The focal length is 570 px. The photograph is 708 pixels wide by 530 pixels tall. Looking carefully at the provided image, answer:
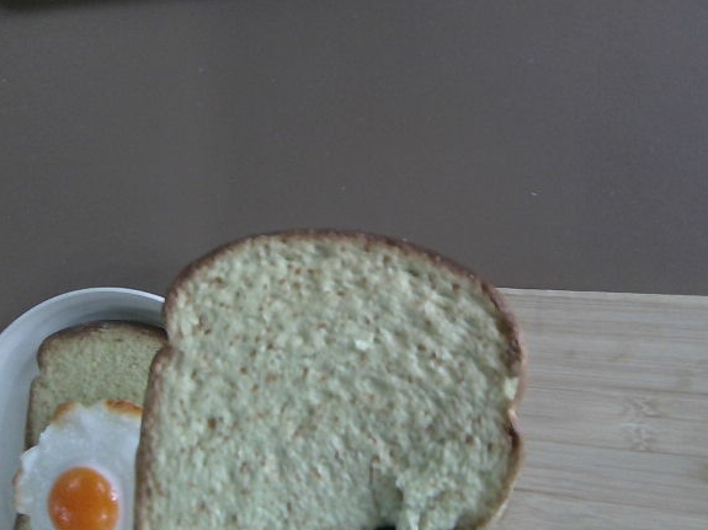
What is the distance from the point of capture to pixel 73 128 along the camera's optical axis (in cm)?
31.9

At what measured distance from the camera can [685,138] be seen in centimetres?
23.8

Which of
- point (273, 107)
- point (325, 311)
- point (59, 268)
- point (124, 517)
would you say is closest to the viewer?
point (325, 311)

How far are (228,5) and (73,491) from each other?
0.805ft

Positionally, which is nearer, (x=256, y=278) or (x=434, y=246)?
(x=256, y=278)

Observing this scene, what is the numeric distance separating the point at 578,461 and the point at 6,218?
0.327 m

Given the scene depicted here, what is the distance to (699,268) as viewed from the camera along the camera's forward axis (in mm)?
237

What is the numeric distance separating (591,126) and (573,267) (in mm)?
63

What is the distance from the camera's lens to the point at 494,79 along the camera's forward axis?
10.17 inches

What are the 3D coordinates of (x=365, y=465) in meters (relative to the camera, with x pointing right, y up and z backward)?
(0.003, -0.050, -0.142)

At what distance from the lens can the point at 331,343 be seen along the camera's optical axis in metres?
0.144

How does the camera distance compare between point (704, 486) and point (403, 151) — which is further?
point (403, 151)

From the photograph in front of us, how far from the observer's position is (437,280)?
0.474 feet

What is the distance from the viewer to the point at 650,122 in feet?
0.791

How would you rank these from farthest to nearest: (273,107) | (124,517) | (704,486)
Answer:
(273,107) → (124,517) → (704,486)

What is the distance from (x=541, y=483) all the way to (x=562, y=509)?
0.013 metres

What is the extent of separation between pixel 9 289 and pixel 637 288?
0.333m

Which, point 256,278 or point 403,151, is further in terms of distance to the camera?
point 403,151

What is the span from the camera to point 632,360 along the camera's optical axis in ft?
0.752

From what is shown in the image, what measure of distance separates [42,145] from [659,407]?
0.338m

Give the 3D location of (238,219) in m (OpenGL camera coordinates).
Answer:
(-0.059, 0.023, -0.294)

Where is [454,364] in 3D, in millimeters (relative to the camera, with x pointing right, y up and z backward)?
(25, -25, -141)

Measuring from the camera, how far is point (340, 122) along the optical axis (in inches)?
10.95
